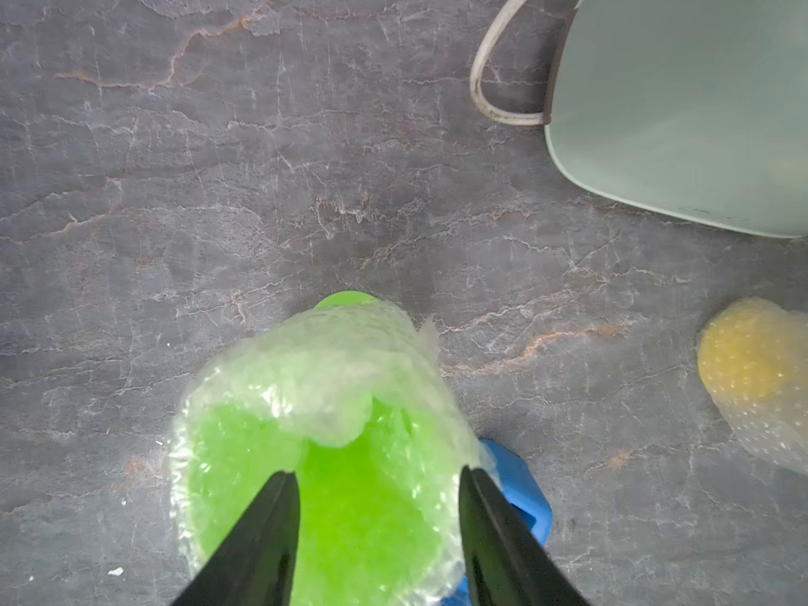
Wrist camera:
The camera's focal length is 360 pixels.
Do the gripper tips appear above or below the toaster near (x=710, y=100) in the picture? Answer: In the picture, the gripper tips are below the toaster near (x=710, y=100).
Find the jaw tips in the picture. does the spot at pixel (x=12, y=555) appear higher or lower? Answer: The spot at pixel (x=12, y=555) is lower in the picture.
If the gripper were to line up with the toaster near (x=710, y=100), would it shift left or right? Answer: From what I can see, right.
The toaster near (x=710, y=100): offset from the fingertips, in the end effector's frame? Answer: Move the gripper 141 millimeters right, 84 millimeters up and 109 millimeters forward.
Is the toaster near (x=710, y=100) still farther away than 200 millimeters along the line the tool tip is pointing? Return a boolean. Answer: False
